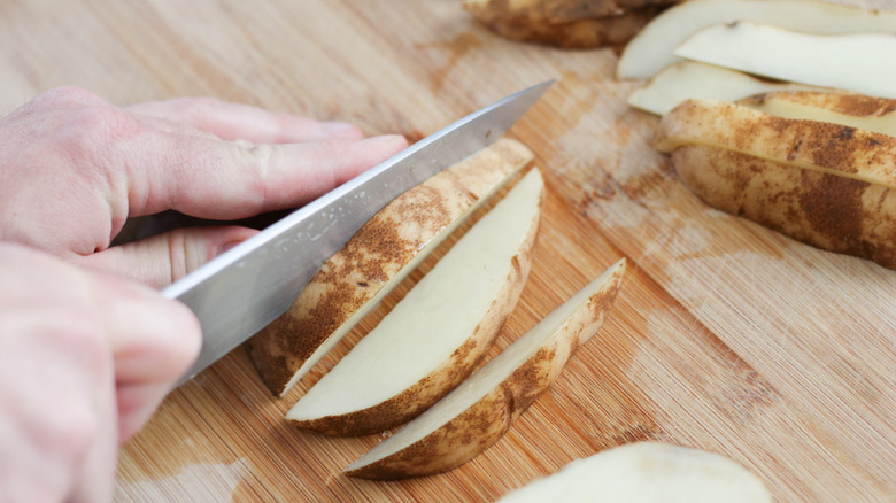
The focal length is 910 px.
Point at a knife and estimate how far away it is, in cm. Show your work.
Position in the image: (321, 232)
Opposite edges: (183, 380), (551, 80)
Size in pixels = √((551 - 183)² + (380 - 80)²) = 475 px
Real size ≈ 15.0 cm
Distance = focal length · real size / size in pixels = 910 · 15.0 / 475 = 28.7 cm
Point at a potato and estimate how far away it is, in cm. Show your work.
Position in the image: (377, 262)
Opposite edges: (257, 370), (512, 140)
Size in pixels = √((512 - 257)² + (370 - 140)²) = 343 px
Real size ≈ 11.2 cm
Distance = focal length · real size / size in pixels = 910 · 11.2 / 343 = 29.7 cm
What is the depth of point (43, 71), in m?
0.367
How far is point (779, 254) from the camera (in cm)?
33.3
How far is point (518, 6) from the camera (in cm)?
37.4
